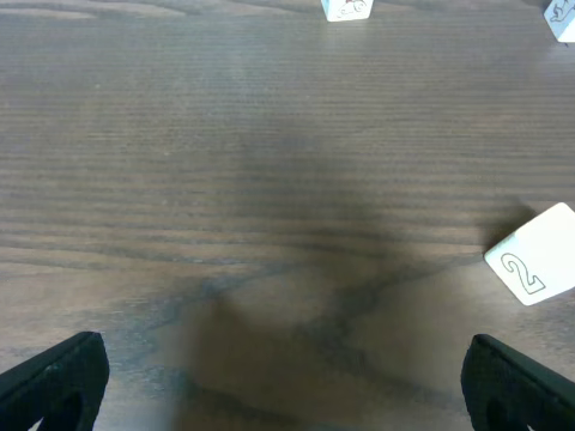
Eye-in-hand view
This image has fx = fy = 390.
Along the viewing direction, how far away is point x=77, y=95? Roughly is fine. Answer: 23 cm
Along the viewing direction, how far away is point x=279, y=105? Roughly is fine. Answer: 23 cm
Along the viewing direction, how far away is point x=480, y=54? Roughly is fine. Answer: 25 cm
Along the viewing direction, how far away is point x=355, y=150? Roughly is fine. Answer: 22 cm
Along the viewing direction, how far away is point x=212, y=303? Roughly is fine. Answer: 18 cm
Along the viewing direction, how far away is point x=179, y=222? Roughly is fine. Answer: 20 cm
